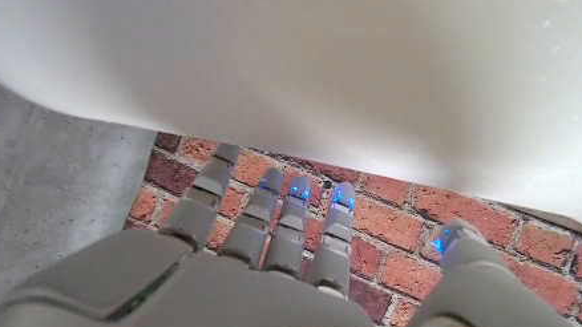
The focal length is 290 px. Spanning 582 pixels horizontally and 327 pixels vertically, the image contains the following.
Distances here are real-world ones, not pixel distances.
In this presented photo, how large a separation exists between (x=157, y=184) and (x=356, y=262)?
0.422 meters

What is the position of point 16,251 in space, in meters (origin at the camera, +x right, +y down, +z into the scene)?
(-0.456, 0.139, 0.505)

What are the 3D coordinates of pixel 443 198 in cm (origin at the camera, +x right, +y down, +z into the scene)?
(28.4, 6.2, 53.2)

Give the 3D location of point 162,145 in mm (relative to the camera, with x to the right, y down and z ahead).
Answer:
(-258, -30, 624)

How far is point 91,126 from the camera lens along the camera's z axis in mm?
584

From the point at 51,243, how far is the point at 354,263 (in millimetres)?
568

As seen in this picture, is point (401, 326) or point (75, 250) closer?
point (401, 326)

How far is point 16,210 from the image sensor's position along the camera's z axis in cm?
49.1

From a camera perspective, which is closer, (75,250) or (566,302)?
(566,302)

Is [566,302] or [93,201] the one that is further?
[93,201]

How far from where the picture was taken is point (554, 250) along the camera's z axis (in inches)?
19.28

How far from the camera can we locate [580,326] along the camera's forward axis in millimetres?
466

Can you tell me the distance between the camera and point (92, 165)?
60.9 cm

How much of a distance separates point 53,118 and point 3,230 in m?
0.179

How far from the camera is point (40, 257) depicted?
54.8 cm

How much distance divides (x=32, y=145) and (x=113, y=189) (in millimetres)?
200

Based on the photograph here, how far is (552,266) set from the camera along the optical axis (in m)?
0.487

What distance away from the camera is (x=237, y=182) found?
59.6cm

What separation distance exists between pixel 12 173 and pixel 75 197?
0.402 ft

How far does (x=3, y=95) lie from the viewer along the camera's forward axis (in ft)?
1.452

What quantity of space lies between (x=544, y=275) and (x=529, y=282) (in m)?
0.027
